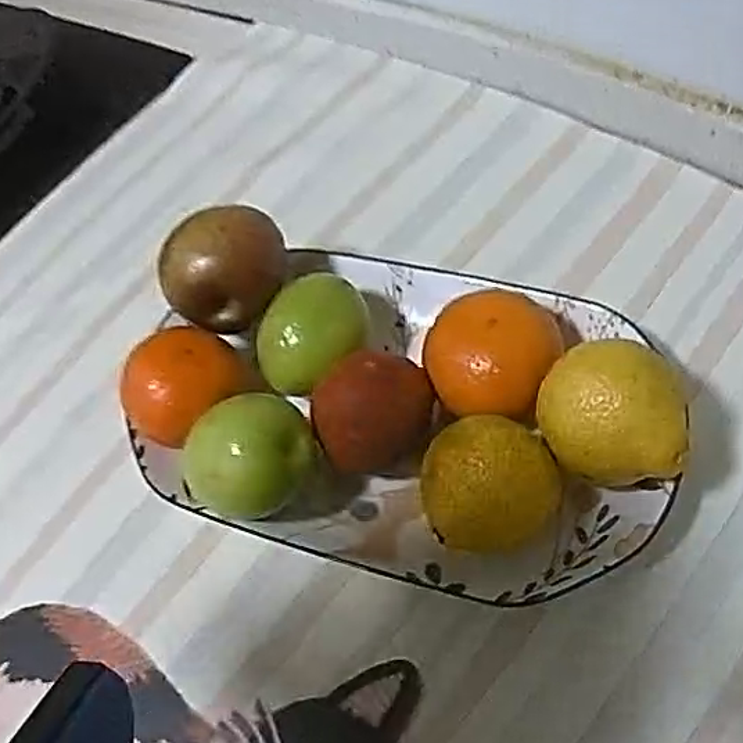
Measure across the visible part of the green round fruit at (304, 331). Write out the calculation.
Physical size ≈ 5.9 cm
Opposite edges: (261, 370), (354, 288)
Apparent size = √((354 - 261)² + (370 - 288)²) = 124 px
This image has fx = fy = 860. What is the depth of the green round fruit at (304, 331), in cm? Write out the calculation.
Depth = focal length · physical size / apparent size = 860 · 5.9 / 124 = 40.9 cm
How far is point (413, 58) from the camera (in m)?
0.563
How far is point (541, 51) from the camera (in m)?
0.492
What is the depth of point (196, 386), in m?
0.389
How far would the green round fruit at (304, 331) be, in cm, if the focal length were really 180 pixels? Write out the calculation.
Depth = focal length · physical size / apparent size = 180 · 5.9 / 124 = 8.6 cm
